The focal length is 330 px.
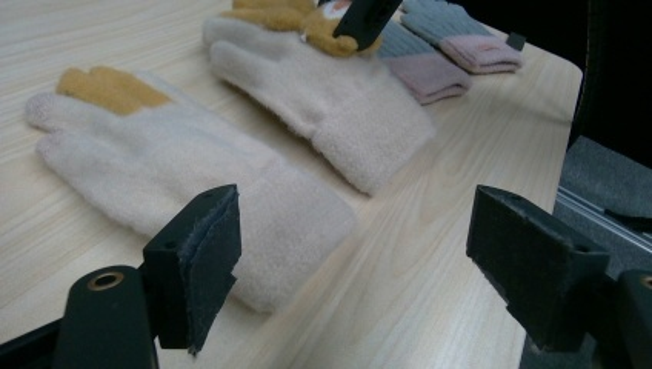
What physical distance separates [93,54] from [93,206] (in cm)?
14.3

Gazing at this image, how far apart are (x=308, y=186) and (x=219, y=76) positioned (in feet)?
0.398

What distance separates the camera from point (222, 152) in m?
0.179

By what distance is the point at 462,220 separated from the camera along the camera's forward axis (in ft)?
0.668

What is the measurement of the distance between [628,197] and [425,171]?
1.525 meters

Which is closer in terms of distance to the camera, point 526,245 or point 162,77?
point 526,245

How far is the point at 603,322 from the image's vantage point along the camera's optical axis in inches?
2.56

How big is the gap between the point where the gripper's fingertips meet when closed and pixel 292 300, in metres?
0.066

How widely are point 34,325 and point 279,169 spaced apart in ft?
0.391

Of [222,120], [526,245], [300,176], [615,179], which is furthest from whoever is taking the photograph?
[615,179]

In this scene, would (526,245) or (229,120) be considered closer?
(526,245)

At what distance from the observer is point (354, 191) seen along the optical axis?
8.01 inches

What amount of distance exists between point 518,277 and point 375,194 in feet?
0.415

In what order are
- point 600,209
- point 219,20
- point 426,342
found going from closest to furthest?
point 426,342
point 219,20
point 600,209

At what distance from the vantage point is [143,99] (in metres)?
0.207

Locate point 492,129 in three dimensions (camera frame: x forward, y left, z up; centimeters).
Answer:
(27.4, -13.7, 4.5)

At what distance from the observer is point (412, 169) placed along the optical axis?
0.225 metres

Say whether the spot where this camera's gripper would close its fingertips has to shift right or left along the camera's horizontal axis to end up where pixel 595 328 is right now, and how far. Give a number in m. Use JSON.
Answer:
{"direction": "right", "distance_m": 0.044}

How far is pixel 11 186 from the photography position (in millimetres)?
164

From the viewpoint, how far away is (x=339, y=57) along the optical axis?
205 mm

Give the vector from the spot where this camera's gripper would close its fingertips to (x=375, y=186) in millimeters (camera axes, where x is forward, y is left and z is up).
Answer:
(86, -20, 6)

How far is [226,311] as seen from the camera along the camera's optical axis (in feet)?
0.476

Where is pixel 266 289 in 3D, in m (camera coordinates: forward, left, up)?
(0.132, 0.024, -0.042)

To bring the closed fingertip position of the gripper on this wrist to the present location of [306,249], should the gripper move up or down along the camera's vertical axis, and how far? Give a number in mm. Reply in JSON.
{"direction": "down", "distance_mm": 21}

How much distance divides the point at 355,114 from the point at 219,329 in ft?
0.453

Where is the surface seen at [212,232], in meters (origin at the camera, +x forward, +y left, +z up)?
(0.079, 0.027, -0.011)

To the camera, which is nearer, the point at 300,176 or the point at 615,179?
the point at 300,176
